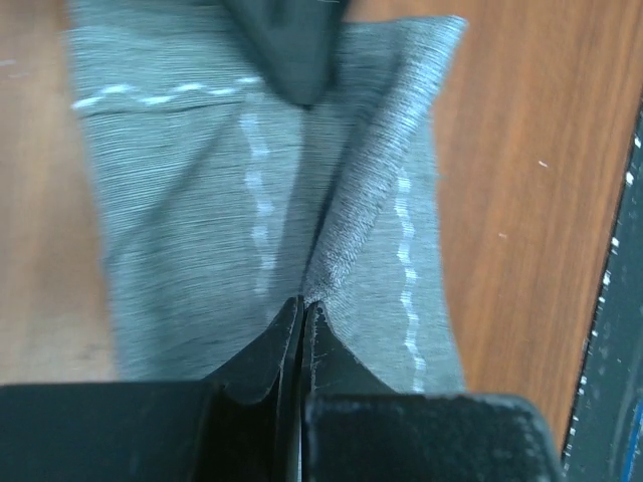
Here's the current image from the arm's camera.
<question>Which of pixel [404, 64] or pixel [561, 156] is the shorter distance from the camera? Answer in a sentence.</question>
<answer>Pixel [404, 64] sits closer.</answer>
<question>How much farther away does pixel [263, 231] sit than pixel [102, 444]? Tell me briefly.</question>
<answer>Just about 131 millimeters.</answer>
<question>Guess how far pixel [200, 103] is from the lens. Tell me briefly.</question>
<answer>Roughly 146 millimeters from the viewpoint.</answer>
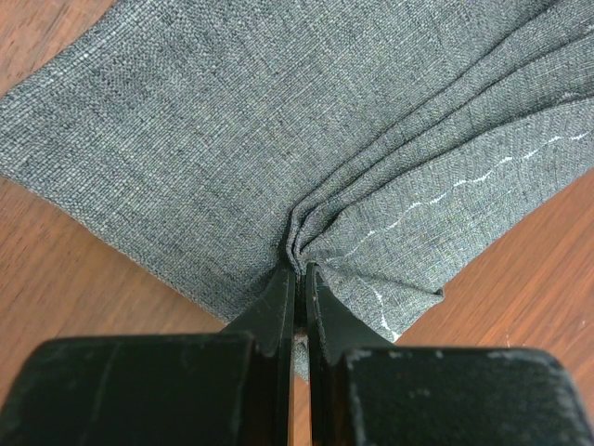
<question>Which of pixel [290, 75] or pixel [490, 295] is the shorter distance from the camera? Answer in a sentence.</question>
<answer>Pixel [290, 75] sits closer.</answer>
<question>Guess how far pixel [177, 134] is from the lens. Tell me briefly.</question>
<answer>Roughly 124 millimeters from the viewpoint.</answer>
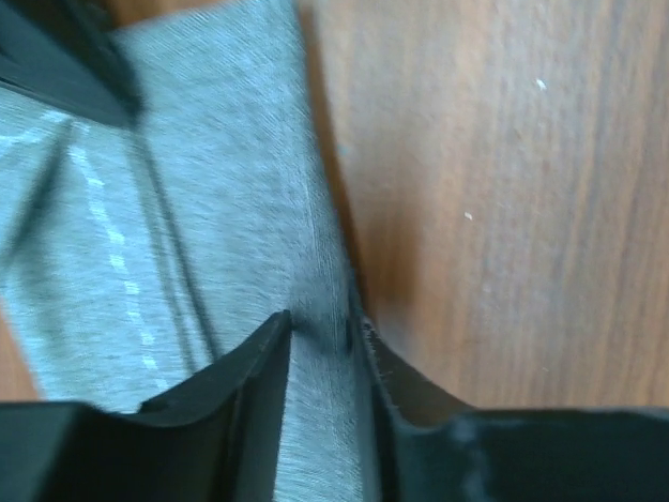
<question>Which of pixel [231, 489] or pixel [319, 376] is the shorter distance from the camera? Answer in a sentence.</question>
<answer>Pixel [231, 489] sits closer.</answer>
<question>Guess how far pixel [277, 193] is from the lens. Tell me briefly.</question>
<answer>Roughly 162 millimeters from the viewpoint.</answer>
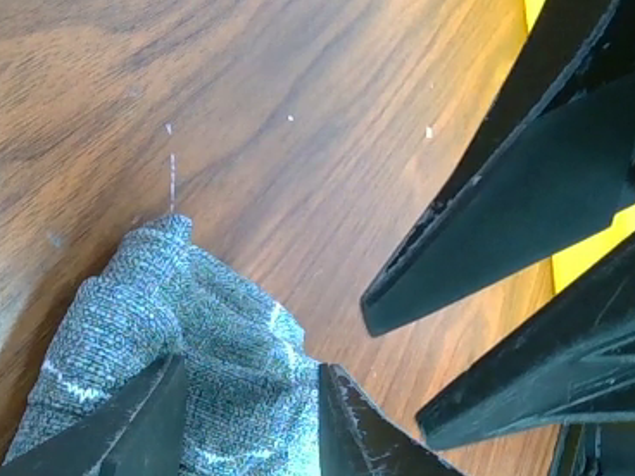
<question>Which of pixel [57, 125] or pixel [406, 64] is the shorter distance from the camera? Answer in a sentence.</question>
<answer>Pixel [57, 125] sits closer.</answer>
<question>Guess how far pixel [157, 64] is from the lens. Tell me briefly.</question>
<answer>Roughly 160 millimeters from the viewpoint.</answer>
